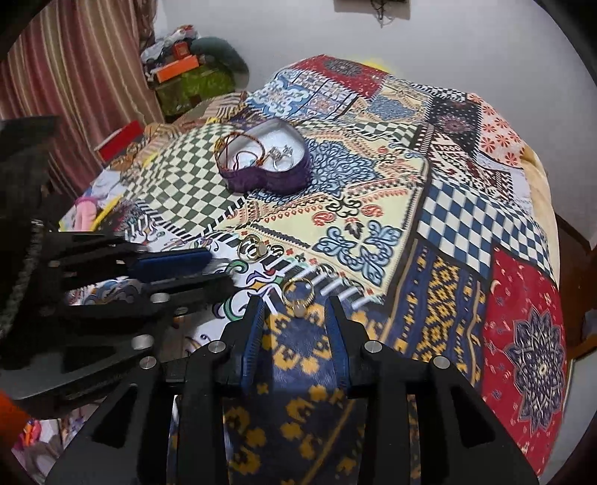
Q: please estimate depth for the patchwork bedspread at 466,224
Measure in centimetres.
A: 17.0 centimetres
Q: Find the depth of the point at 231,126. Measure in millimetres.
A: 336 millimetres
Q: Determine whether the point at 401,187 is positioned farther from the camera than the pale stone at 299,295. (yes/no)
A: yes
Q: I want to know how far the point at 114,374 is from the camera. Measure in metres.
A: 0.056 metres
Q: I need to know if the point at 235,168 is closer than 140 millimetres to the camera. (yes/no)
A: no
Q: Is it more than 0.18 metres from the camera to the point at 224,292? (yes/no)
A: no
